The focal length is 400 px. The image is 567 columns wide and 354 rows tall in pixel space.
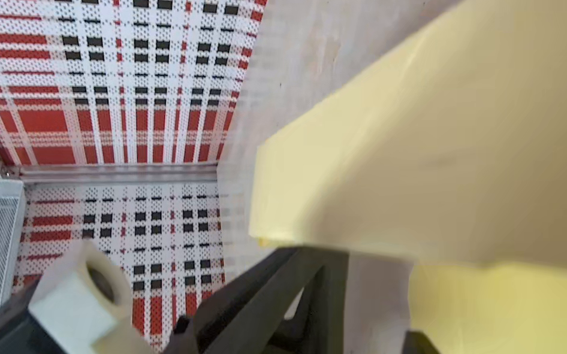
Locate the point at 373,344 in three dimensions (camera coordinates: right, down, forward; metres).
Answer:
(0.064, 0.108, 0.295)

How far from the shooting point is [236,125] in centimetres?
72.9

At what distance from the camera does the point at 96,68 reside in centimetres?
66.9

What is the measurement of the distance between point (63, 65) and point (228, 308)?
1.974 feet

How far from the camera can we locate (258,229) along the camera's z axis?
0.567 feet

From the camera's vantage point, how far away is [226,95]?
79.7 cm

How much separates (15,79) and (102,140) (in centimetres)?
20.8

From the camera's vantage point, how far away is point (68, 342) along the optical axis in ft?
0.505

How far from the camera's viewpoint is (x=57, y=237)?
2.776 ft

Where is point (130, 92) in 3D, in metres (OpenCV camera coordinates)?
(-0.279, -0.148, 0.734)

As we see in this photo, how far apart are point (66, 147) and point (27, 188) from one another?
0.131m

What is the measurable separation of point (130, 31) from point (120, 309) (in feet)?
1.810

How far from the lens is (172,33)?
640mm

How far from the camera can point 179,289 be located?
87.1 cm

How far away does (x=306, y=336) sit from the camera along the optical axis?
0.694 feet

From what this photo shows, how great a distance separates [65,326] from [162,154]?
799mm

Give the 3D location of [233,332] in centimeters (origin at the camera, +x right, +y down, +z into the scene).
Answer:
(-2.1, 6.1, 18.1)
